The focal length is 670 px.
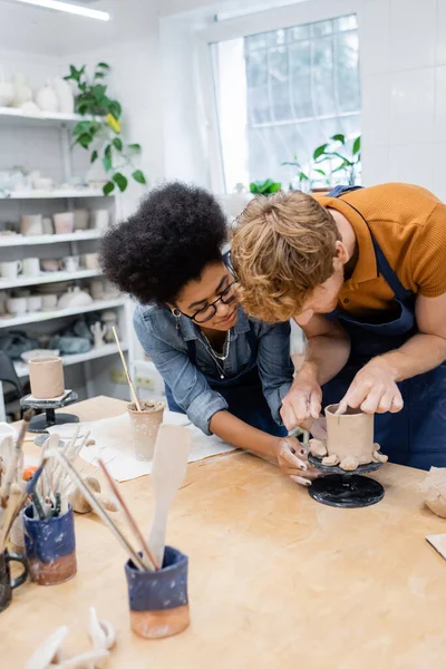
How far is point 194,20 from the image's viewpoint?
3754mm

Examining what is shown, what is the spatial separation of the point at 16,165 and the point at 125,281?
9.42ft

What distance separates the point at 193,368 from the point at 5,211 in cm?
275

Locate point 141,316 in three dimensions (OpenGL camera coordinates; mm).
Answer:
(-211, 47, -1726)

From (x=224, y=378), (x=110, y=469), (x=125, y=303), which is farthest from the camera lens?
(x=125, y=303)

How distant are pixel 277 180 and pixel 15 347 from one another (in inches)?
69.7

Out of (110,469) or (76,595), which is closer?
(76,595)

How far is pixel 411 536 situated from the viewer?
120cm

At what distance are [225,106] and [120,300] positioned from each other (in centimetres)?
133

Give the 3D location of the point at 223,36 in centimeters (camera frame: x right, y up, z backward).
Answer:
(0, 165, -371)

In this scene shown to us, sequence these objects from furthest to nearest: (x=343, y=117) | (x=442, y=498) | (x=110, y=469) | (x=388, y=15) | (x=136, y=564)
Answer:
(x=343, y=117) > (x=388, y=15) > (x=110, y=469) > (x=442, y=498) > (x=136, y=564)

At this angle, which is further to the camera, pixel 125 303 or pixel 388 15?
pixel 125 303

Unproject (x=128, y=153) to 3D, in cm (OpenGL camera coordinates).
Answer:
(-56, 108, -400)

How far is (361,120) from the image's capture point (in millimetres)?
3016

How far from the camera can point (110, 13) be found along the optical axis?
11.0ft

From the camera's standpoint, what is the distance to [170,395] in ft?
6.89

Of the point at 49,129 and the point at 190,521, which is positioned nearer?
the point at 190,521

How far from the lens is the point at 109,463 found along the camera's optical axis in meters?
1.61

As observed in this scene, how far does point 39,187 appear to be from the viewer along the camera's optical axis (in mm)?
3791

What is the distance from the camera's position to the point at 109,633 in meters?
0.94

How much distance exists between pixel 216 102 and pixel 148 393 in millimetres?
1776

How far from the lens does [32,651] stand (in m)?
0.93

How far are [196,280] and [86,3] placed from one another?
2.77 meters
